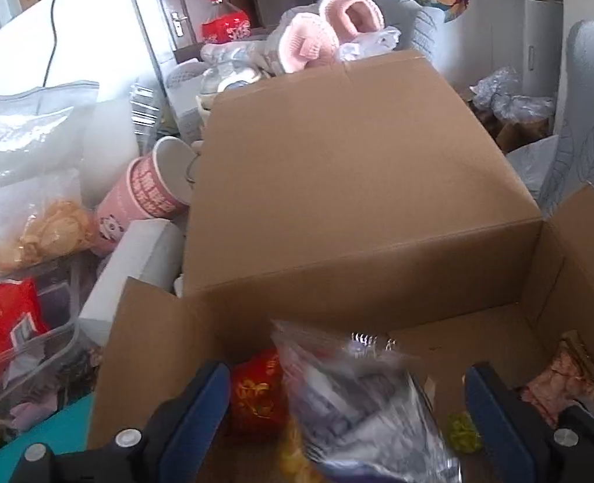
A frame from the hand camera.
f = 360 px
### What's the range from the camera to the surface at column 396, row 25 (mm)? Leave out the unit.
377

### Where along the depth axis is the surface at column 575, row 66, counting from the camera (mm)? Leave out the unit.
308

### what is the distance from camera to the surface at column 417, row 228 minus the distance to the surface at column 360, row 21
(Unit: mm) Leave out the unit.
-171

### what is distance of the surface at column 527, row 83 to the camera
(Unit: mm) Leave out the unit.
1419

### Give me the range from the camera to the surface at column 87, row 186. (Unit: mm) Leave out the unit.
389

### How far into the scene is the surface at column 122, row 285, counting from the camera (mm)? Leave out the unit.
303

